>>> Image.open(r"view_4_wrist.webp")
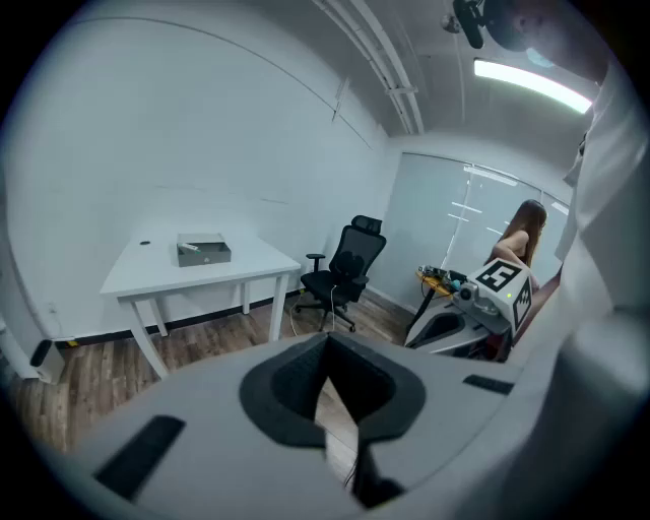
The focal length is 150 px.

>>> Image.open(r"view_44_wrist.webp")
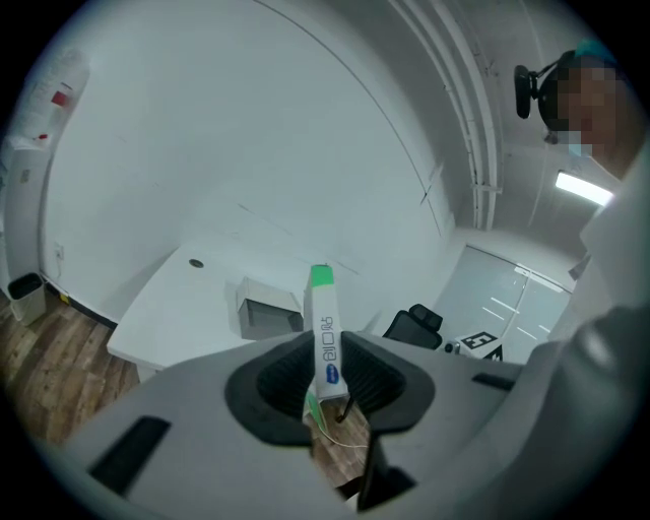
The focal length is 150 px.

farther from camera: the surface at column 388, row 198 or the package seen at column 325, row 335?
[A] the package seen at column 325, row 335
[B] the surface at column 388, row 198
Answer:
B
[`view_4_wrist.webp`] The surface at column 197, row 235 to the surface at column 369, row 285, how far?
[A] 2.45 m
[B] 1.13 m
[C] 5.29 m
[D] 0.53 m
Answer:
A
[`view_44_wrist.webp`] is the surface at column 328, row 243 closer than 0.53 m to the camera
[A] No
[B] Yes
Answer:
A
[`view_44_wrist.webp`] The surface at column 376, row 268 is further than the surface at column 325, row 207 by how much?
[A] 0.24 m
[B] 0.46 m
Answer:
B
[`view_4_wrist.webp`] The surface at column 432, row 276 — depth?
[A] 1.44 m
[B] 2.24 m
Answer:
A
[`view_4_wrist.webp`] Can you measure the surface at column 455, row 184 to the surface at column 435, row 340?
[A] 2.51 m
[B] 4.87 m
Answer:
A
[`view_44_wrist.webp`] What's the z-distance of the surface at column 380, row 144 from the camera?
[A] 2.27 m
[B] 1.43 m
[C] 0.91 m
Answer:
C
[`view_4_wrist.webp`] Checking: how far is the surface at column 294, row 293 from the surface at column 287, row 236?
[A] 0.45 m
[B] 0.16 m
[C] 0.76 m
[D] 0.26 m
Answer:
C
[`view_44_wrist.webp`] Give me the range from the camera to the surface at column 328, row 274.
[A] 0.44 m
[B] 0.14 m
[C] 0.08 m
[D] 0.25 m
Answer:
B
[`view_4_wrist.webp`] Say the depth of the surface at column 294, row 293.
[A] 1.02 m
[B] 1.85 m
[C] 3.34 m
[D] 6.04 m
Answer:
B
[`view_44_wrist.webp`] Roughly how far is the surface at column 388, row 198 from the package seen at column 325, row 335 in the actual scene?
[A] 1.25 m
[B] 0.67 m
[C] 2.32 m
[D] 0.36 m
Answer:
A
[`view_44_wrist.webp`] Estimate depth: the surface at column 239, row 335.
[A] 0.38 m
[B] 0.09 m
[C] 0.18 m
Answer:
A
